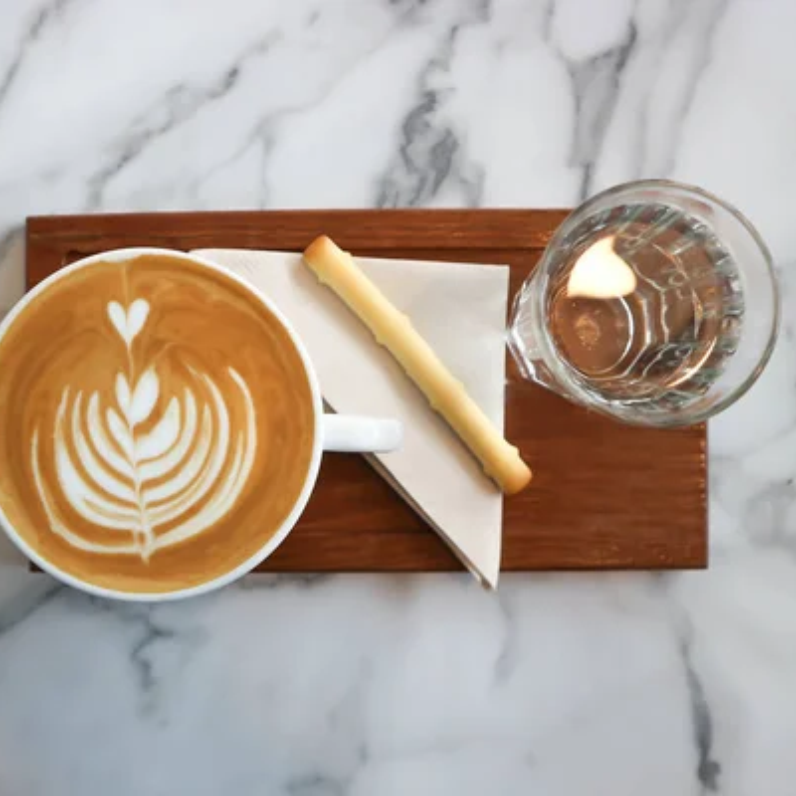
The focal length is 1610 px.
What is the true length of the breadstick at 418,363, not its size in pixels in cm? Roughly is fine. Don't use digits. -> eleven centimetres
Let me know the length of the wooden serving board at 554,436. Measure in cm. Roughly is fine. Don't use digits. -> twenty-six centimetres
width check, the glass tumbler at 649,305 vs 18 centimetres: is it wider -> no
